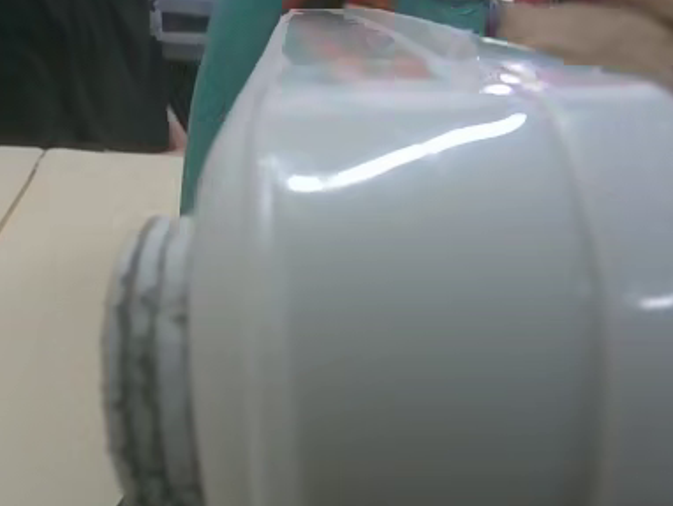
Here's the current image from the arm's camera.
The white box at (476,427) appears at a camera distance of 49 mm.
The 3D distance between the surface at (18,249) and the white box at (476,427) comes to 468 mm.
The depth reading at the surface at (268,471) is 47 mm.
